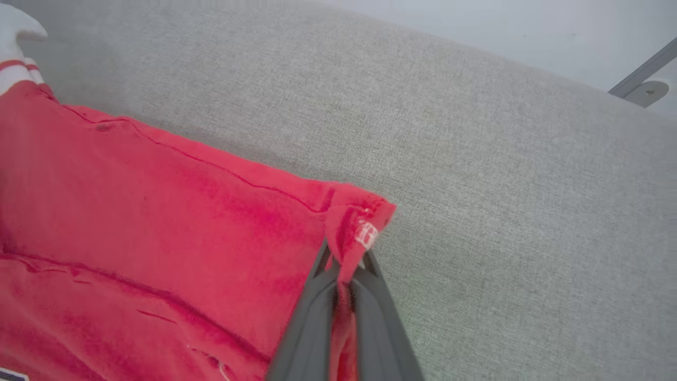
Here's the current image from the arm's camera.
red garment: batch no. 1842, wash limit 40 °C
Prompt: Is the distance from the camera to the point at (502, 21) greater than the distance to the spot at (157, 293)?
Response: yes

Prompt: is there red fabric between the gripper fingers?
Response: yes

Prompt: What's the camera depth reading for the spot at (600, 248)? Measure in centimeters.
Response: 18.8 cm

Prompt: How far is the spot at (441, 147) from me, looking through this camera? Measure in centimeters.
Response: 21.1 cm

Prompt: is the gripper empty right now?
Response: no

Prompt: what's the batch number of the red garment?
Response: 1842

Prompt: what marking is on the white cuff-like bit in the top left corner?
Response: red stripes

